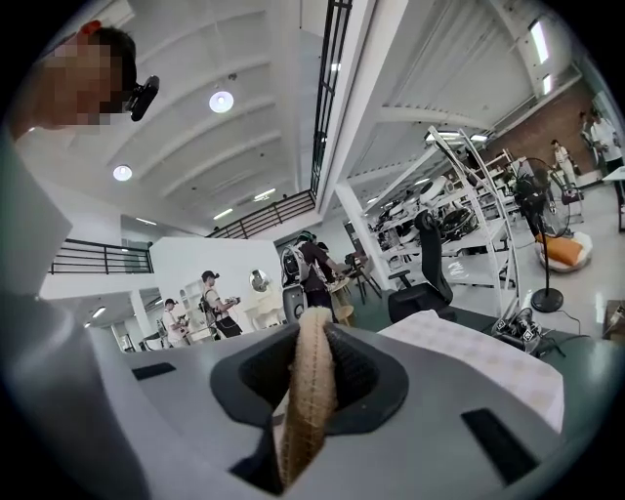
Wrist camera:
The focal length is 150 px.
Of pixel (329, 196) and pixel (219, 171), which has the smaller depth?

pixel (329, 196)

Depth check: which is nearer the camera, pixel (346, 254) or pixel (198, 310)?

pixel (198, 310)

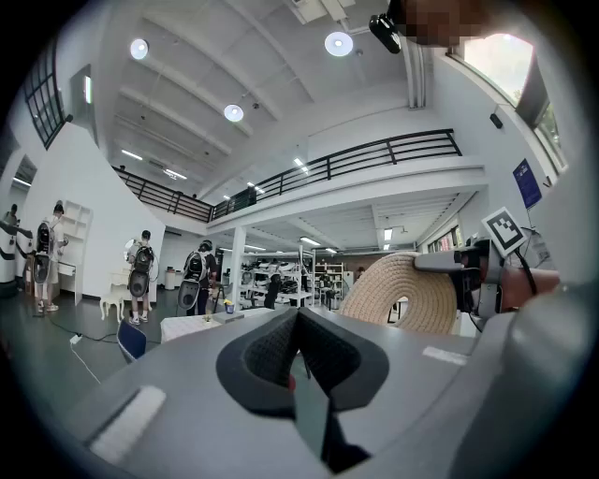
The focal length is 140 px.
Of pixel (349, 148) and pixel (231, 292), which has the smaller depth?

pixel (349, 148)

Depth check: which is nearer the camera, pixel (382, 190) or pixel (193, 130)?

pixel (382, 190)

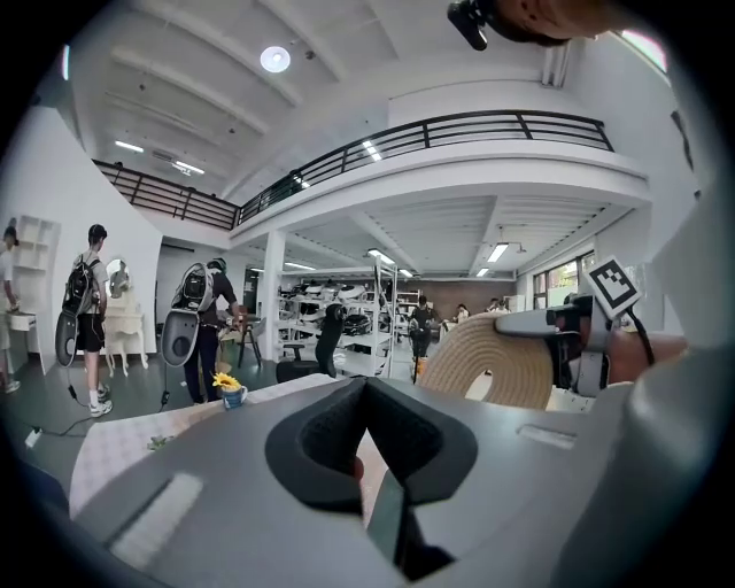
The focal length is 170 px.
Of pixel (214, 318) and pixel (453, 364), which has the smaller depth?

pixel (453, 364)

Depth check: which is nearer the camera, pixel (383, 142) or pixel (280, 294)?

pixel (383, 142)

